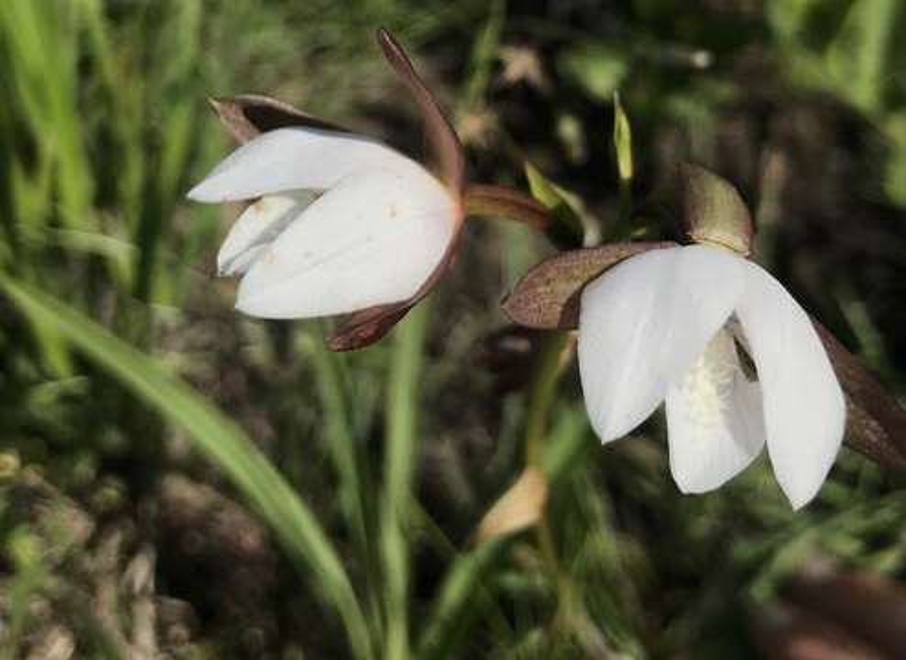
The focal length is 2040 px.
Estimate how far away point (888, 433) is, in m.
0.205
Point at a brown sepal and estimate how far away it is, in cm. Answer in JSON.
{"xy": [565, 285], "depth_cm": 20.2}
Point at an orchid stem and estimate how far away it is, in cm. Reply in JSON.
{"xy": [536, 450], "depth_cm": 24.8}
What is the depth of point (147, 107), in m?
0.309
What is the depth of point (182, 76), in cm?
29.9
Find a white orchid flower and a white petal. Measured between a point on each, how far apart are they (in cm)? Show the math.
White orchid flower: at (343, 213), depth ≈ 20.3 cm
White petal: at (793, 385), depth ≈ 19.4 cm
Difference in the image plane ≈ 4.6 cm
Depth difference = 20.3 − 19.4 = 0.9 cm
Straight-line distance = √(difference in the image plane² + depth difference²) = √(4.6² + 0.9²) = 4.7 cm
